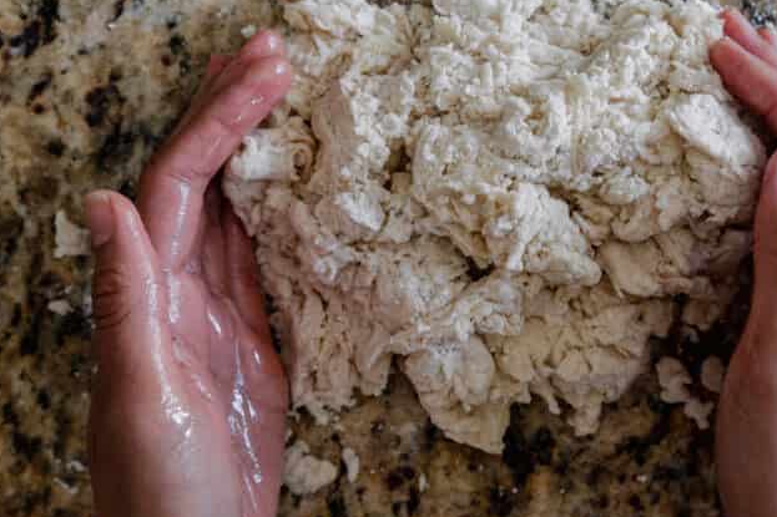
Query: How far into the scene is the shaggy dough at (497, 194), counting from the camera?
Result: Roughly 0.363 metres.
